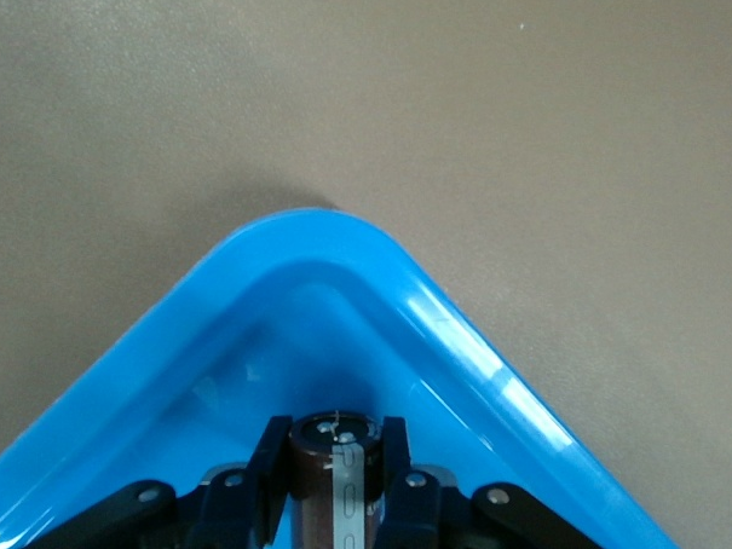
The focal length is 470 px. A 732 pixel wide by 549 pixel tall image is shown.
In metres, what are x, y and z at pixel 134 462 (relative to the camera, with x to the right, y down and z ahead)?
(-0.080, 0.065, 0.159)

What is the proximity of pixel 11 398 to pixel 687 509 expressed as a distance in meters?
0.259

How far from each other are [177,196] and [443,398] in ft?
0.377

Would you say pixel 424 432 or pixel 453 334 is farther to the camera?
pixel 424 432

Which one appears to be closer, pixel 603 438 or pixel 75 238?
pixel 75 238

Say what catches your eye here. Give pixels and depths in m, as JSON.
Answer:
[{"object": "electrolytic capacitor", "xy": [333, 478], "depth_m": 0.128}]

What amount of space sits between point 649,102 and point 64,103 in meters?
0.195

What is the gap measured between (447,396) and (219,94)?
12.8cm

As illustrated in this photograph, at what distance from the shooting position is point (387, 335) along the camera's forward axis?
16.2cm

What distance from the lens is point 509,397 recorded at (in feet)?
0.464

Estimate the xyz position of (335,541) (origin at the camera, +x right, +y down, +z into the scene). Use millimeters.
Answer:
(-9, 75, 130)

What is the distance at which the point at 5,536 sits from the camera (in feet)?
0.444

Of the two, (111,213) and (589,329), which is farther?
(589,329)

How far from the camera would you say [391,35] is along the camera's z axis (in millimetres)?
154

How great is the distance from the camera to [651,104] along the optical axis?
16.6cm

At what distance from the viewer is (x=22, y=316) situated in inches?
6.00

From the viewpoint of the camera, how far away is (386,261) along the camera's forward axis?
132 millimetres

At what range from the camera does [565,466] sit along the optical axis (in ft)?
0.481
